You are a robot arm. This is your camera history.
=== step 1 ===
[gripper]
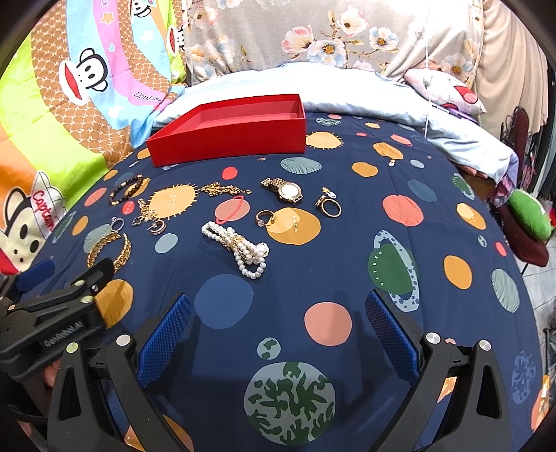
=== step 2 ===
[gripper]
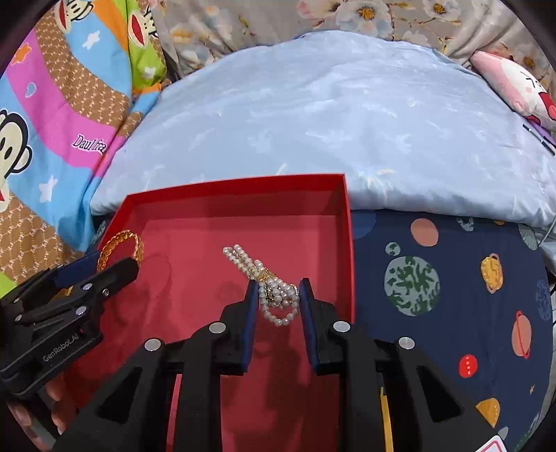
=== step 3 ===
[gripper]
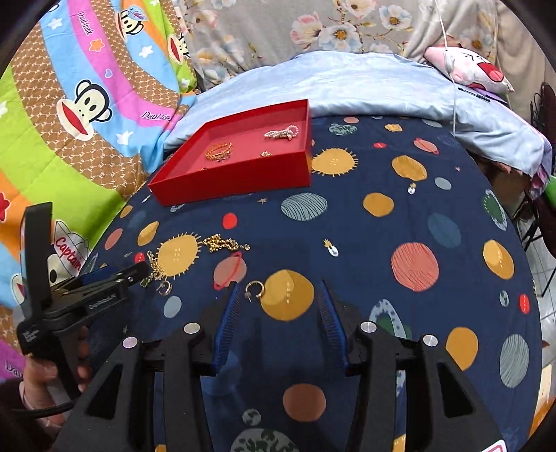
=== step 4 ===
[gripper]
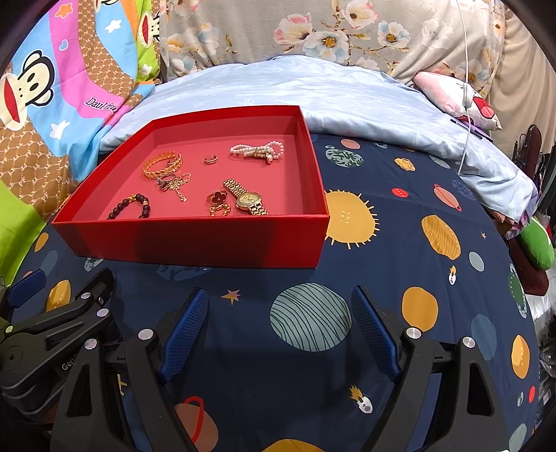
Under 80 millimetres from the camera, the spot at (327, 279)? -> No.
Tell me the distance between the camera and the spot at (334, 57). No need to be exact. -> Somewhere near 753 millimetres.
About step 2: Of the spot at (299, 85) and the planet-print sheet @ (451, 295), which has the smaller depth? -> The planet-print sheet @ (451, 295) is closest.
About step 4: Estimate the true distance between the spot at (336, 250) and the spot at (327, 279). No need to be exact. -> They're about 27 millimetres apart.
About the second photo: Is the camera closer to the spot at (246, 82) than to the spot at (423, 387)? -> No.
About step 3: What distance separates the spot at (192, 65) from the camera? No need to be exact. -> Roughly 789 millimetres.
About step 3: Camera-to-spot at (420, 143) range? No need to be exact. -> The depth is 278 millimetres.
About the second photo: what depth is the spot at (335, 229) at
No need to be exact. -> Roughly 185 millimetres.
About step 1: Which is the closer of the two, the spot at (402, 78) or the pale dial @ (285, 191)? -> The pale dial @ (285, 191) is closer.
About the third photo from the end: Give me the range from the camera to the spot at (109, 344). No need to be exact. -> 155 millimetres, roughly.
